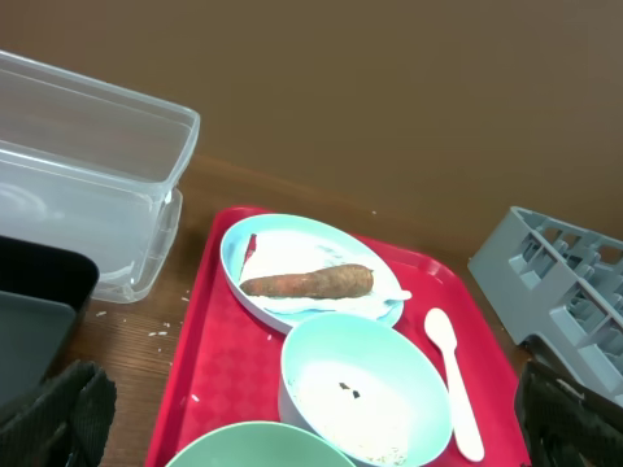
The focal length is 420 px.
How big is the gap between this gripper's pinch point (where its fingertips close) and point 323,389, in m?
0.23

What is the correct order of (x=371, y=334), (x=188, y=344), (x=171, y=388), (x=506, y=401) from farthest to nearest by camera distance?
(x=506, y=401)
(x=371, y=334)
(x=188, y=344)
(x=171, y=388)

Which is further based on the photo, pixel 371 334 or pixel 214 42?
pixel 214 42

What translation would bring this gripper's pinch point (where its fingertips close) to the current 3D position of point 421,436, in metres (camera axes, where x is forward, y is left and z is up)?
(0.187, -0.074, -0.104)

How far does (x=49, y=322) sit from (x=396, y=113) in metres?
0.47

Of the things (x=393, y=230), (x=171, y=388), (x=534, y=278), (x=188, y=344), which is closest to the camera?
(x=171, y=388)

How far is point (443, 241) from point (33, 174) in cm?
51.8

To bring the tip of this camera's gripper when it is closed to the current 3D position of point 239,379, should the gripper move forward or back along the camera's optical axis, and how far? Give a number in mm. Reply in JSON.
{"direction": "forward", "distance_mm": 200}

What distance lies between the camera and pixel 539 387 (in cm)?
8.5

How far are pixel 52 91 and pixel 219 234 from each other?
0.672 ft

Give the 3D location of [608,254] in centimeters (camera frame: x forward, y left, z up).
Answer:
(61.2, -43.8, -3.2)

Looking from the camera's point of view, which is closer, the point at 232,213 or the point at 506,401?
the point at 506,401

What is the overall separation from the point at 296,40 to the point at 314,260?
28.0 cm

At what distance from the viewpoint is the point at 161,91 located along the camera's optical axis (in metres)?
0.55

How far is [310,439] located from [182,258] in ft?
0.72

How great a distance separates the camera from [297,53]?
533 mm

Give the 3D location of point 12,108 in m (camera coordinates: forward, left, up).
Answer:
(0.400, 0.285, 0.119)

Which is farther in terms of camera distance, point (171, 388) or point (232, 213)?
point (232, 213)

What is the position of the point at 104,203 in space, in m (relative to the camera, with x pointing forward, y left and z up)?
(0.408, 0.200, 0.029)

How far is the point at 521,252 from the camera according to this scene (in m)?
0.50

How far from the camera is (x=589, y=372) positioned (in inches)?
14.65

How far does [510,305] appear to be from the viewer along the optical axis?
484mm

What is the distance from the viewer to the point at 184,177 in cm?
52.0

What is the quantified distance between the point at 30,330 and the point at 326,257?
0.28 meters

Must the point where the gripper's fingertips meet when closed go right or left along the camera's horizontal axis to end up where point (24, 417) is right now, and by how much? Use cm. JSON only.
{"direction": "left", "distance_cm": 4.7}

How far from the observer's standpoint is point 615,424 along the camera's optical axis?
0.07 metres

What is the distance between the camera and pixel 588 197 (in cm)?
66.8
